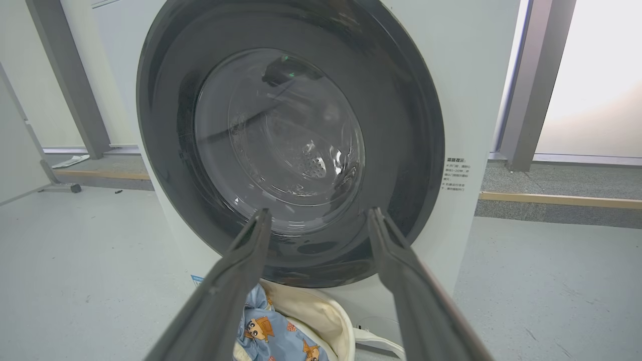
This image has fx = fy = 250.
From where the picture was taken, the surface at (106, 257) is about 919 millimetres away.
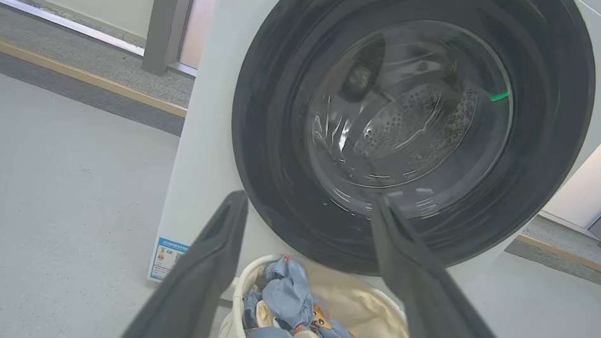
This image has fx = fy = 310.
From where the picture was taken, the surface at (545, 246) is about 1354 millimetres away.
